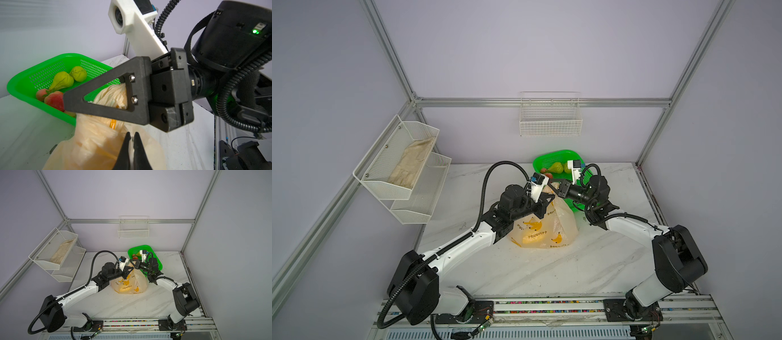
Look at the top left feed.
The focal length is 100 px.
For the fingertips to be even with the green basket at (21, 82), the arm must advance 21.0 cm.
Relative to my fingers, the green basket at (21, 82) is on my left.
